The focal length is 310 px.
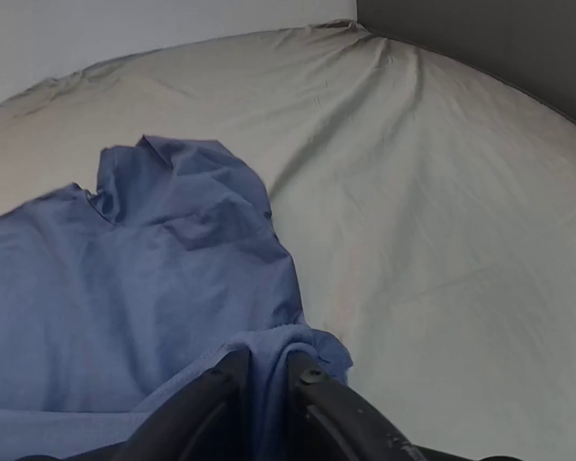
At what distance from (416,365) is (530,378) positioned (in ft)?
0.277

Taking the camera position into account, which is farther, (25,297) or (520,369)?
(25,297)

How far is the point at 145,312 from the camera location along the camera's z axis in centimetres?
19.4

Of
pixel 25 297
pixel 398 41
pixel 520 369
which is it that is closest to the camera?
pixel 520 369

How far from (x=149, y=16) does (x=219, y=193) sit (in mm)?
1047

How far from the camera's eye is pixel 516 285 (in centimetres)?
19.8

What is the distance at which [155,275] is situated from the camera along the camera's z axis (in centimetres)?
21.3

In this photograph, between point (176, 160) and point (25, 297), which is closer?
point (25, 297)

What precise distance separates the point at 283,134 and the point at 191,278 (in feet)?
0.756

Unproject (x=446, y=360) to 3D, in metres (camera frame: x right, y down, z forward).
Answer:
(0.098, 0.081, 0.166)

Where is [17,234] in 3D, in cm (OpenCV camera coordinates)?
(-29.5, 0.7, 25.3)

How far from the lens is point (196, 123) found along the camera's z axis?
0.412 m

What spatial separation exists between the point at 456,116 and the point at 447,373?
387 mm

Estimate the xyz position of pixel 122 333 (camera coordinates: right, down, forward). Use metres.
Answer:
(-0.112, 0.071, 0.184)

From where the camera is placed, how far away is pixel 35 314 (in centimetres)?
18.9

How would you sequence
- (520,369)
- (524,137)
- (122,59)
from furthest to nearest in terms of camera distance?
(122,59) > (524,137) > (520,369)

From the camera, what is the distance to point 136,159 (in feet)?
0.981

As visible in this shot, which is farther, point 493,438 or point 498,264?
point 498,264

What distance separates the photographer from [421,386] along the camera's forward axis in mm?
156

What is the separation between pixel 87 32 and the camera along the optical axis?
80.3cm

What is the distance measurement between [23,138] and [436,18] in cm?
105.8

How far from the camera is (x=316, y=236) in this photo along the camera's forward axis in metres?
0.245

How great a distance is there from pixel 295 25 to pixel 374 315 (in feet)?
3.938
